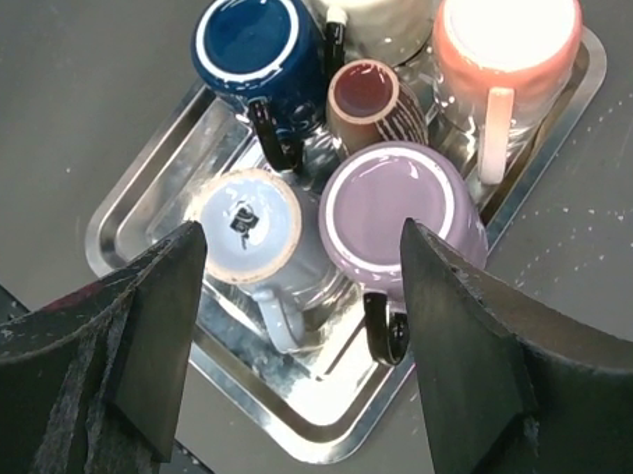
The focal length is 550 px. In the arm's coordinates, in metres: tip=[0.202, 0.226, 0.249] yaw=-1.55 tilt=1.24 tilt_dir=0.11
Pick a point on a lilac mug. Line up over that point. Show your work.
Lilac mug: pixel (392, 183)
Spot straight below the gripper: (373, 298)
Gap right in the picture: about 0.013 m
Gap up in the picture: about 0.061 m
Picture right, in the arm's axes = (cos(yaw), sin(yaw)) = (cos(-1.55), sin(-1.55)) = (0.021, -1.000)
Picture up, in the arm's axes = (-sin(yaw), cos(yaw)) = (1.000, 0.021)
Move = gap right * picture right + gap up * picture up = 0.013 * (0.021, -1.000) + 0.061 * (1.000, 0.021) = (0.061, -0.012) m
Target = tip + move = (0.202, 0.226) + (0.061, -0.012) = (0.263, 0.214) m
Length of the move = sqrt(0.061^2 + (-0.012)^2) = 0.062 m
Already lined up (within 0.02 m)? 0.062 >= 0.02, so no
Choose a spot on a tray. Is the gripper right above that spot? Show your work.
Tray: pixel (318, 400)
Spot straight below the gripper: (373, 298)
Gap right in the picture: about -0.049 m
Gap up in the picture: about -0.055 m
Picture right, in the arm's axes = (cos(yaw), sin(yaw)) = (cos(-1.55), sin(-1.55)) = (0.021, -1.000)
Picture up, in the arm's axes = (-sin(yaw), cos(yaw)) = (1.000, 0.021)
Move = gap right * picture right + gap up * picture up = -0.049 * (0.021, -1.000) + (-0.055) * (1.000, 0.021) = (-0.056, 0.048) m
Target = tip + move = (0.202, 0.226) + (-0.056, 0.048) = (0.146, 0.274) m
Length of the move = sqrt((-0.056)^2 + 0.048^2) = 0.074 m
Lined up (within 0.02 m)? 0.074 >= 0.02, so no
